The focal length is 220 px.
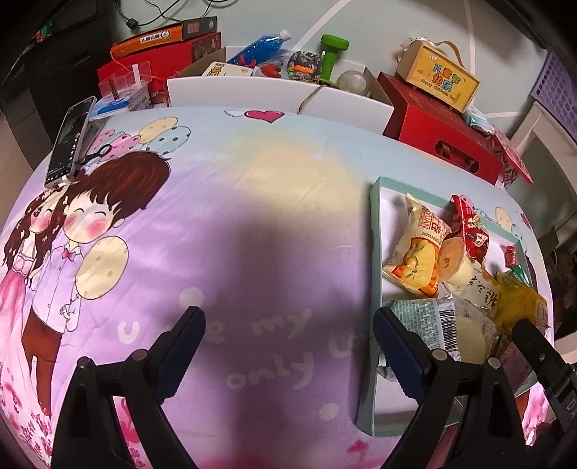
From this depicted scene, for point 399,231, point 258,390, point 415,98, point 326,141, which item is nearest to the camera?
point 258,390

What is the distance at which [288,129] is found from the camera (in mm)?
266

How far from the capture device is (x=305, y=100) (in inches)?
11.82

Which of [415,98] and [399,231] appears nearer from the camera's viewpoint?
[399,231]

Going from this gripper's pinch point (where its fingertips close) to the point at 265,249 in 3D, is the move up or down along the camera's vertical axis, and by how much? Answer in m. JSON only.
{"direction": "up", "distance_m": 0.034}

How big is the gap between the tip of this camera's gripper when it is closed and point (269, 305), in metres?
0.033

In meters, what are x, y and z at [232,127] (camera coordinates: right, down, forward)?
(-0.072, -0.158, 0.254)

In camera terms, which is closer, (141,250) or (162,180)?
(141,250)

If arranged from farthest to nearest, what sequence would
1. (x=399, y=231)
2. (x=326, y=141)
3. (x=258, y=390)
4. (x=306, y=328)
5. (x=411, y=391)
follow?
1. (x=326, y=141)
2. (x=399, y=231)
3. (x=306, y=328)
4. (x=258, y=390)
5. (x=411, y=391)

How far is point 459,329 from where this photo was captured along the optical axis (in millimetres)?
125

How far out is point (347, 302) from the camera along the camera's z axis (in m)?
0.168

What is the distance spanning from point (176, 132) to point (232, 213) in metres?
0.167

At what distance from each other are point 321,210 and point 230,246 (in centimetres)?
9.1

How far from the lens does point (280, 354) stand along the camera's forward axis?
0.143 meters

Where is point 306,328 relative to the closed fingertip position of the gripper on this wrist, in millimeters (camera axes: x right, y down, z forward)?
(14, 24, 24)

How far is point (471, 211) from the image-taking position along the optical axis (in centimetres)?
18.6

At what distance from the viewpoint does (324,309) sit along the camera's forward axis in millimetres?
163

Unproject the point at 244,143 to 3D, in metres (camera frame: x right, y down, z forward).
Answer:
(-0.051, -0.124, 0.240)

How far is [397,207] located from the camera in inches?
8.76

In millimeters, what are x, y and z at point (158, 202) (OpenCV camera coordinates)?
(-126, -45, 188)

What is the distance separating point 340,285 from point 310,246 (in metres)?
0.041

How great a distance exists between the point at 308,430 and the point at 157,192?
0.249 meters

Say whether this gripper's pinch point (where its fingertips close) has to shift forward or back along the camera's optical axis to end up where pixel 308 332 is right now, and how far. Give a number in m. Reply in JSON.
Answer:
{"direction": "forward", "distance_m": 0.023}

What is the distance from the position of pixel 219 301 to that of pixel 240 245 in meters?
0.050

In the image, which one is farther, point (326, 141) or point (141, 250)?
point (326, 141)

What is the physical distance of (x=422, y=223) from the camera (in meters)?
0.170

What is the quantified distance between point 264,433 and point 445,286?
0.661ft
